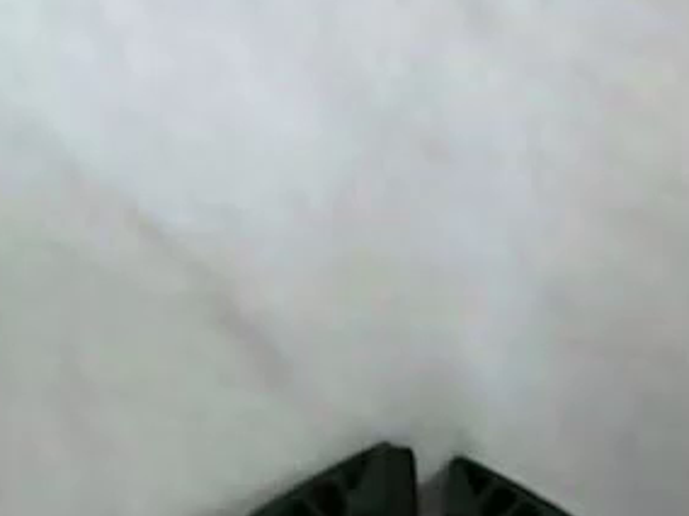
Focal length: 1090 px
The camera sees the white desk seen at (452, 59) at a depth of 5 in.
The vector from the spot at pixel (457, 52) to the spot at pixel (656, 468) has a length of 3 in.
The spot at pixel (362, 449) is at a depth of 6 in.
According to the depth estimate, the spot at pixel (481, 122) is 6 in from the camera.
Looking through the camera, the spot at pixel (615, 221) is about 6 in away.
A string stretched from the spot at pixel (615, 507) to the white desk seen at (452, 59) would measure 3 in.
